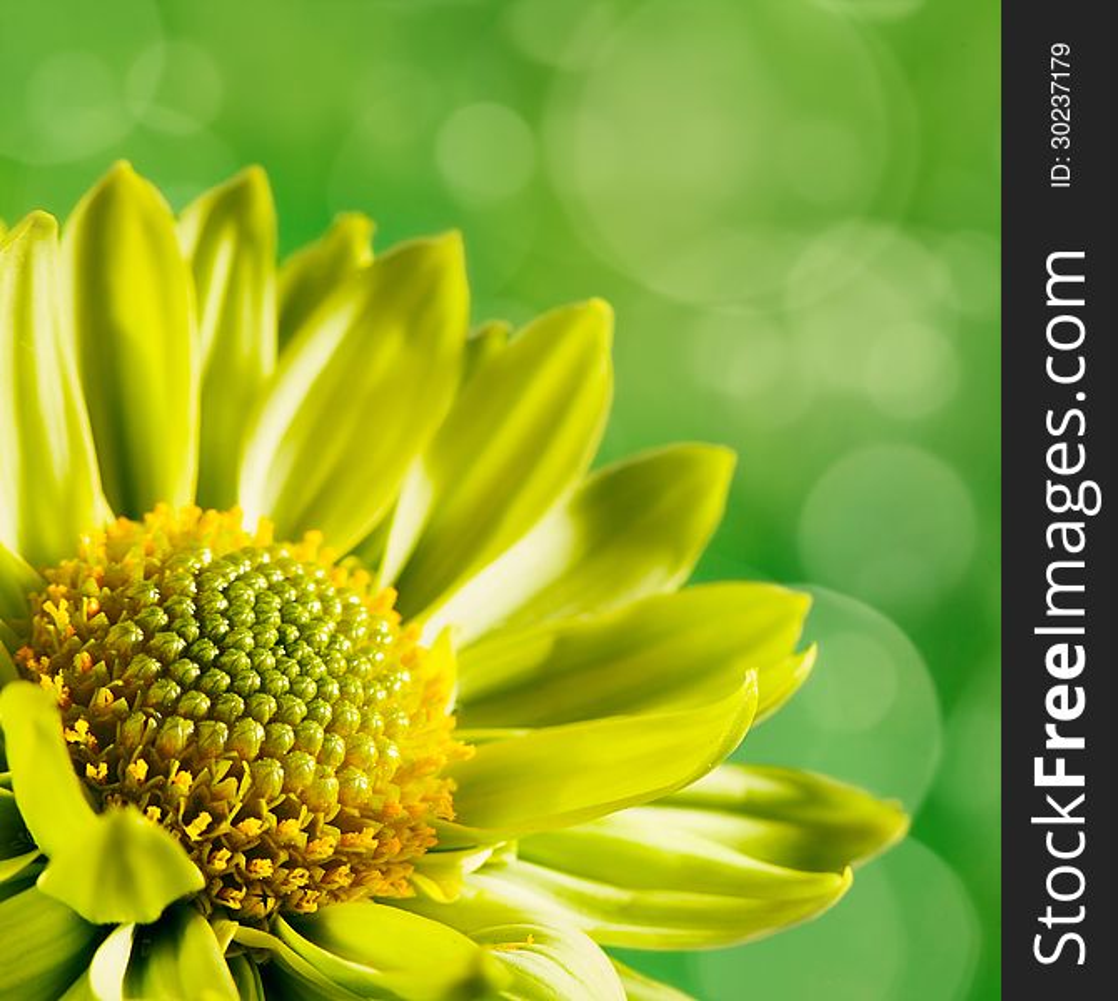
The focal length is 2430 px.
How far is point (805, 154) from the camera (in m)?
0.149
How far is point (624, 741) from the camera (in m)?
0.102
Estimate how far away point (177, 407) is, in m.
0.110
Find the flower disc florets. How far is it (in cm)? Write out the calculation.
Location: (247, 706)
Edge pixels: (64, 563), (424, 850)
Apparent span = sqrt((424 - 64)^2 + (850 - 563)^2) = 460 px
Actual span: about 1.9 cm
Distance from the camera = focal length * actual span / apparent span = 2430 * 1.9 / 460 = 10.0 cm
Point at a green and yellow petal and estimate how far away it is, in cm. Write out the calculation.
Location: (135, 341)
Edge pixels: (115, 167), (152, 508)
Apparent span = sqrt((152 - 115)^2 + (508 - 167)^2) = 343 px
Actual span: about 1.6 cm
Distance from the camera = focal length * actual span / apparent span = 2430 * 1.6 / 343 = 11.3 cm
